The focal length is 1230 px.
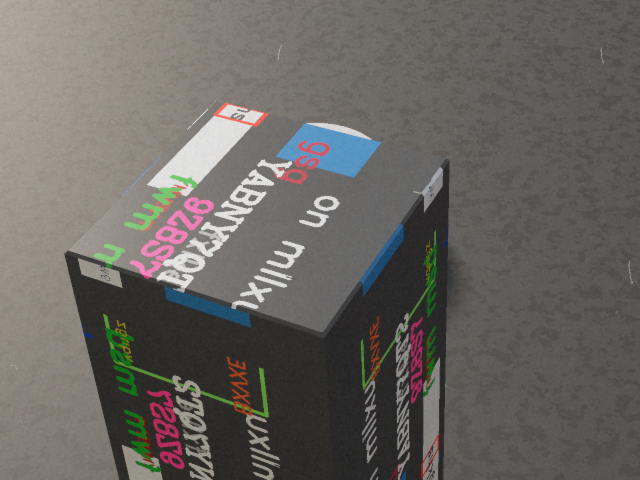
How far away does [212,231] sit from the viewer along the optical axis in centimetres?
31.5

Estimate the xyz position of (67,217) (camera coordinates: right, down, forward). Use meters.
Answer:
(-0.134, -0.012, 0.653)

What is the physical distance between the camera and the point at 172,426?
339 mm

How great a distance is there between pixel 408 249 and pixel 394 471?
0.079m

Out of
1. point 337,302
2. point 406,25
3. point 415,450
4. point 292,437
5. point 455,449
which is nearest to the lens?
point 337,302

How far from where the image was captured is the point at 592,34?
2.515ft

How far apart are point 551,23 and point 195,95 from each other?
0.230 meters

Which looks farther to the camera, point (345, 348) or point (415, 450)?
point (415, 450)

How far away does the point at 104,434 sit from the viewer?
0.535 meters

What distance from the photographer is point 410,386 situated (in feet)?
1.174

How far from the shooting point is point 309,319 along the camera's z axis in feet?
0.947

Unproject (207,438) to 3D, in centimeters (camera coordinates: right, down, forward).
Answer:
(-3.0, 5.4, 33.4)

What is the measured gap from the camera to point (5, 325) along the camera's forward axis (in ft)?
1.941

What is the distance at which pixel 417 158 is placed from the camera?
1.099 ft

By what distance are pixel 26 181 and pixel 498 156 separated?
25.9cm

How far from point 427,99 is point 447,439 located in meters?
0.258

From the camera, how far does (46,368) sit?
568mm

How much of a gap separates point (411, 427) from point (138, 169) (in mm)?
351

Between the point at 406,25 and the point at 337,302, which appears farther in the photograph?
the point at 406,25

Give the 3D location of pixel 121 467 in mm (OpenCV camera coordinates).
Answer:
(-59, 67, 365)

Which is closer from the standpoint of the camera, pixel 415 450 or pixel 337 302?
pixel 337 302

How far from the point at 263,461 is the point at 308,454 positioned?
0.017 m

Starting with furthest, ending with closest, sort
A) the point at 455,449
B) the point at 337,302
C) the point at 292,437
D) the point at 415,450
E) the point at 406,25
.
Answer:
the point at 406,25 → the point at 455,449 → the point at 415,450 → the point at 292,437 → the point at 337,302
